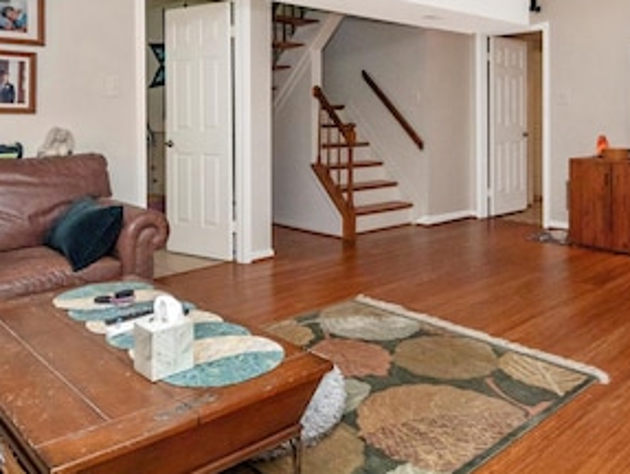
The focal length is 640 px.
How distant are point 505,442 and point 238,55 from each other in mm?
3476

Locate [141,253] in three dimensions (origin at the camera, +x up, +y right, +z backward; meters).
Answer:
(-0.06, -0.88, -3.49)

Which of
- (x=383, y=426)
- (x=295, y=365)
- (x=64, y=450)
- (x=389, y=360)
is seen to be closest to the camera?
(x=64, y=450)

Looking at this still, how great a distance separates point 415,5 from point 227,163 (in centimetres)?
189

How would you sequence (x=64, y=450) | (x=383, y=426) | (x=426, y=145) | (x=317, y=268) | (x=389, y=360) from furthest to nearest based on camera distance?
(x=426, y=145) > (x=317, y=268) > (x=389, y=360) > (x=383, y=426) > (x=64, y=450)

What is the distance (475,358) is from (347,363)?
587 mm

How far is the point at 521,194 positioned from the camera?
23.0 feet

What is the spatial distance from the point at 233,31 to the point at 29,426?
3.72 m

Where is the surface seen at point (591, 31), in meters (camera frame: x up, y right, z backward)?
(1.81, 2.46, -5.20)

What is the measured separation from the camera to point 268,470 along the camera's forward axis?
226 centimetres

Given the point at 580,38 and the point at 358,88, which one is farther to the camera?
the point at 358,88

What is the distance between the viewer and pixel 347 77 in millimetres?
6854

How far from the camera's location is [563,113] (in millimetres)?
5576

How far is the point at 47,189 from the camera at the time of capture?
12.2 feet

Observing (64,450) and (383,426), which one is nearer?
(64,450)

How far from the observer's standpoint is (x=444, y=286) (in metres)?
4.20

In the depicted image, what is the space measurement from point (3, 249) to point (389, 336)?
6.78 feet

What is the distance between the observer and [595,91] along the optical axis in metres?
5.29

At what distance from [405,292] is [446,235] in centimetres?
184

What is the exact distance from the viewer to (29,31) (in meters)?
3.87

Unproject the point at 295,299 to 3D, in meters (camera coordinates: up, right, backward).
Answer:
(-0.35, -0.10, -4.07)

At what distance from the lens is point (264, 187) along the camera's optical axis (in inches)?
202

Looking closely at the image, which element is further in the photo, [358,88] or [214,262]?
[358,88]
